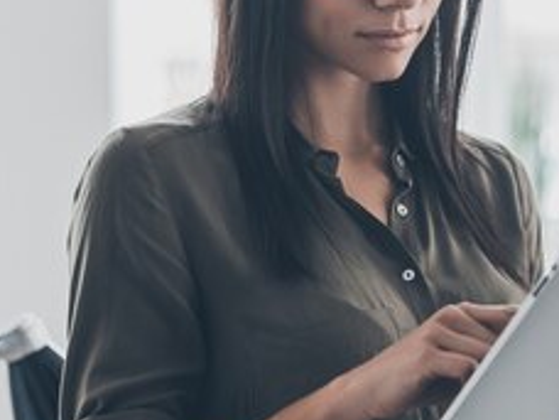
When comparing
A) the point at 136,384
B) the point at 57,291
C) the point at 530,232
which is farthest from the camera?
the point at 57,291

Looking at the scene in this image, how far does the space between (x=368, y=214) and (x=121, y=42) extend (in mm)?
2546

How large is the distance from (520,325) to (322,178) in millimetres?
265

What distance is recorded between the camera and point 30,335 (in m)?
1.92

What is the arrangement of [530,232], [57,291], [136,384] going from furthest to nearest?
1. [57,291]
2. [530,232]
3. [136,384]

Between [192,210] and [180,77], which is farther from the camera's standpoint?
[180,77]

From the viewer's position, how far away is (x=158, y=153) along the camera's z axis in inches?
62.5

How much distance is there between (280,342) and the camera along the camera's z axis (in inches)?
61.4

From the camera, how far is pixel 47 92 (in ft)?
12.5

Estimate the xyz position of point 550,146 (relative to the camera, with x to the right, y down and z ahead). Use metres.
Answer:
(0.56, -0.13, 4.51)

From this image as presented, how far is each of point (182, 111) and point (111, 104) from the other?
217 centimetres

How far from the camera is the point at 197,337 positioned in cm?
156

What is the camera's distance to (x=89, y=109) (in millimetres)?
3826

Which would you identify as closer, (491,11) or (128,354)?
(128,354)

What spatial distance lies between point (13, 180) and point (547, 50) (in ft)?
4.27

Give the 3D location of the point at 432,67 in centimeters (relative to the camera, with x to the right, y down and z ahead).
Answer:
(12, -11, 175)

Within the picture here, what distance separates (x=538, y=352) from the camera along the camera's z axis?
148 centimetres

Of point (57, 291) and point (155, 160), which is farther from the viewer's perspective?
point (57, 291)

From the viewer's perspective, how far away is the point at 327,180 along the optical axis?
1648 mm

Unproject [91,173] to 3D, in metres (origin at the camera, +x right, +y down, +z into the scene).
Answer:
(-0.14, -0.03, 1.58)

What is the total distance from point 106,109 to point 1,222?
272 mm

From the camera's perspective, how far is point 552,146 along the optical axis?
4544 mm

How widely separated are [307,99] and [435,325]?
0.95ft
